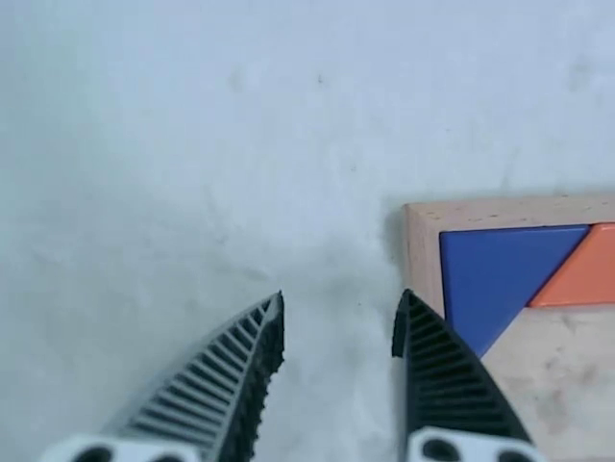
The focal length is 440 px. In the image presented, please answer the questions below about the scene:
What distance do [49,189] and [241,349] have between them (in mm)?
83

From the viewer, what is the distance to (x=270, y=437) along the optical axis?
0.447 feet

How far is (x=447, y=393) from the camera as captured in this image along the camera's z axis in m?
0.093

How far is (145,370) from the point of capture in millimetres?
136

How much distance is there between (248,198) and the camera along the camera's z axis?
13.8cm

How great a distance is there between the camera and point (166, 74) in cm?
13.9

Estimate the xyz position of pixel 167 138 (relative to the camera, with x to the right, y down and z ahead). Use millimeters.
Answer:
(-41, -28, 138)

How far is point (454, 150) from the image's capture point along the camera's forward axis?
0.456 ft

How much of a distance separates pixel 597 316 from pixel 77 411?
0.542 feet

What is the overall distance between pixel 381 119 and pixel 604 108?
72 mm

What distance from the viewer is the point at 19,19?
139mm

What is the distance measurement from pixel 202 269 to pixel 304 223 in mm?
35

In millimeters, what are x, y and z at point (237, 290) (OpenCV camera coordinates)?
(-19, 20, 137)

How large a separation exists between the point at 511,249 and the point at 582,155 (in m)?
0.042

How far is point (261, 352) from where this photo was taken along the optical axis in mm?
106

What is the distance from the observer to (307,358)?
0.449ft

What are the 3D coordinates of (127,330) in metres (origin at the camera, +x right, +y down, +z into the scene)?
(-0.053, 0.033, 0.137)
